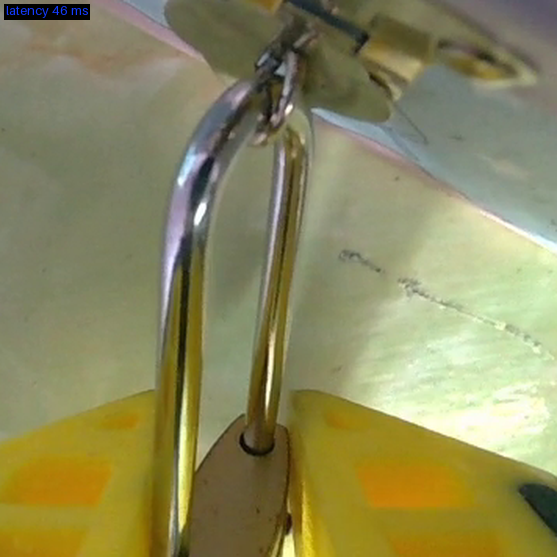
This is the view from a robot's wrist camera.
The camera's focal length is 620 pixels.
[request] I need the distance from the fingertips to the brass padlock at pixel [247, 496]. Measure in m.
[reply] 0.020
